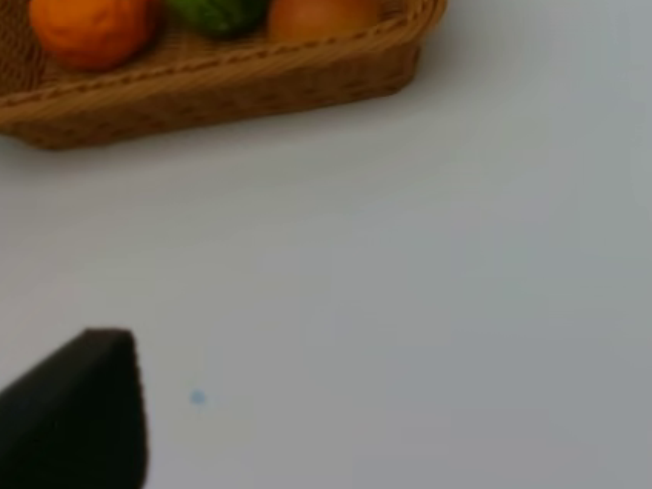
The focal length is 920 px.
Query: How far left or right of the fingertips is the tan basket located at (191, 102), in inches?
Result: Something like 5.8in to the left.
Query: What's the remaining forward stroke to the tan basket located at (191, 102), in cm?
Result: 39.1cm forward.
